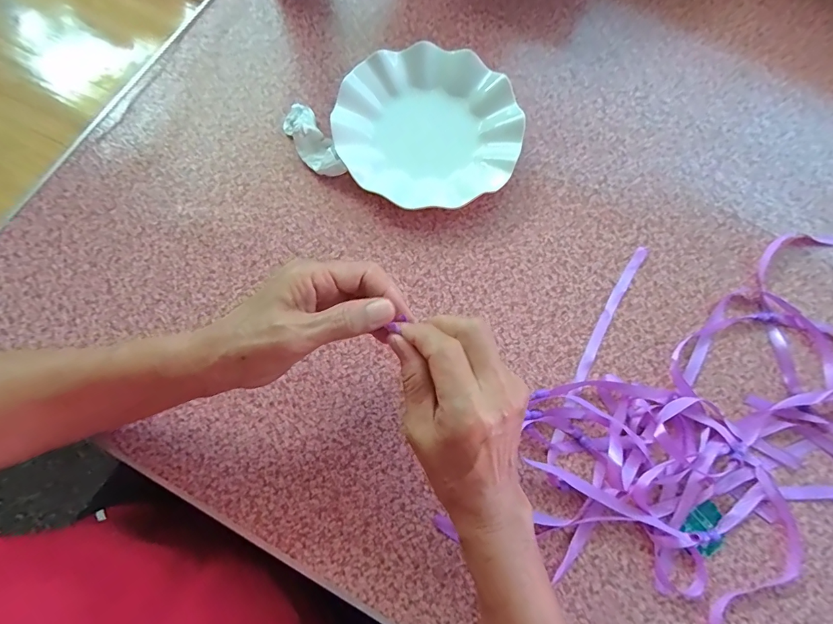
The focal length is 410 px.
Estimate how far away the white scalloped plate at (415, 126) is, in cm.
41.3
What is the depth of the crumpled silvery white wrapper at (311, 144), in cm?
40.7
